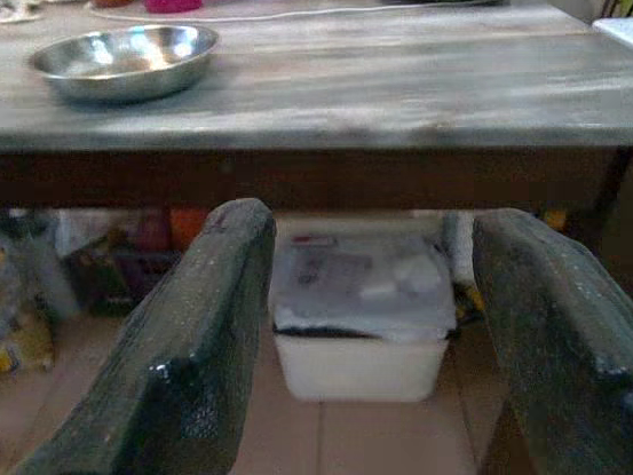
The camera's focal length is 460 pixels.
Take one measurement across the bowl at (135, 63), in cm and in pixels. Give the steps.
True size ≈ 12.6 cm
Edges: (44, 78), (211, 51)
Apparent size = √((211 − 44)² + (78 − 51)²) = 169 px
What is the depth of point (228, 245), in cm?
7.8
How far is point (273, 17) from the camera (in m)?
0.604
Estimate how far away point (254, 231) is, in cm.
8.5
